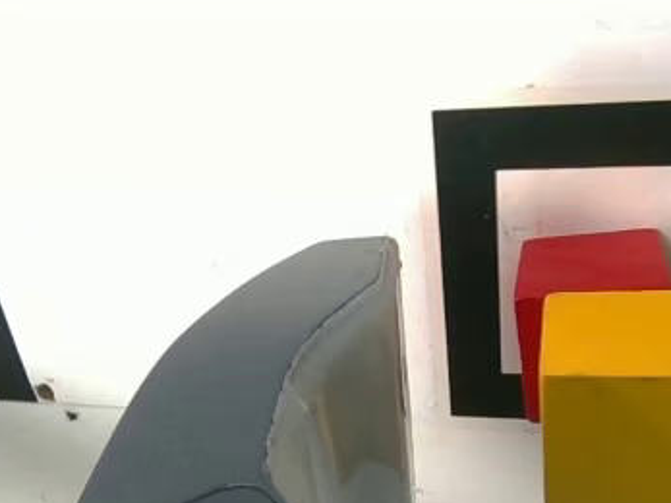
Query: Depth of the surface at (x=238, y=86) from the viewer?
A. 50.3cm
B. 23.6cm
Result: B
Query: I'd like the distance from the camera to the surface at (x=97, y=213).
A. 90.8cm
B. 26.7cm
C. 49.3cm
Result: B
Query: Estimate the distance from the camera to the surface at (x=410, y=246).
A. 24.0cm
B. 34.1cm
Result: A
